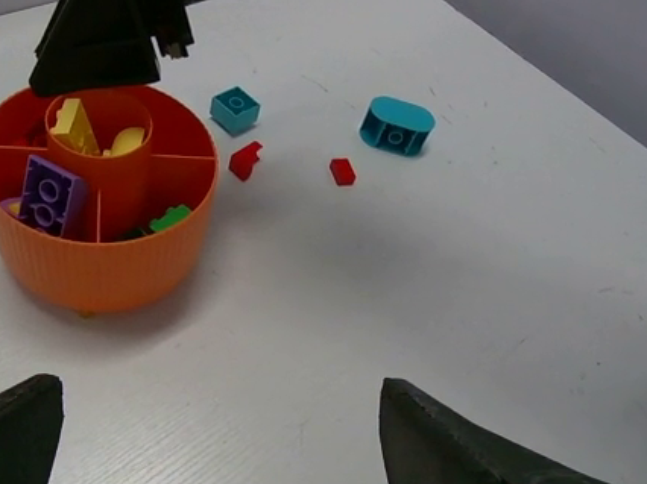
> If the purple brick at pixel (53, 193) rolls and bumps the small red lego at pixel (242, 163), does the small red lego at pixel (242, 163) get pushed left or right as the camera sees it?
right
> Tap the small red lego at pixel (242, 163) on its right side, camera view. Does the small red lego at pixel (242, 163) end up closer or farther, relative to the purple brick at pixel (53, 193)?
closer
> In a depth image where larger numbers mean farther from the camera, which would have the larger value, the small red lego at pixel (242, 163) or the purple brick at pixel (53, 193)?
the small red lego
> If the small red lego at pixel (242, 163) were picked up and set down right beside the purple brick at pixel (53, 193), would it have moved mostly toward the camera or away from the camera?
toward the camera
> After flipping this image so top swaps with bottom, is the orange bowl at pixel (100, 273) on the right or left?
left
